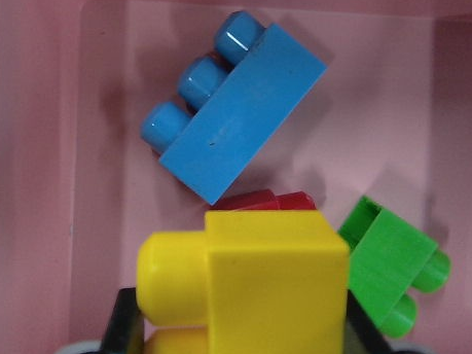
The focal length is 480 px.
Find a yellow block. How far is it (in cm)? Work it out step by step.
Pixel: (263, 289)
Edges: (136, 291), (346, 291)
Apparent span = 346 − 136 = 210 px
True span ≈ 5.6 cm
Depth = focal length × true span / apparent span = 480 × 5.6 / 210 = 12.8 cm
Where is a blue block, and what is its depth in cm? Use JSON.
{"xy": [244, 120], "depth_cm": 25.0}
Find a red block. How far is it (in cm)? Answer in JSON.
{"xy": [269, 201], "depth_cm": 25.9}
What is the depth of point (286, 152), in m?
0.29
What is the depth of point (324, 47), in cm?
28.3
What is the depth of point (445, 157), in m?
0.29
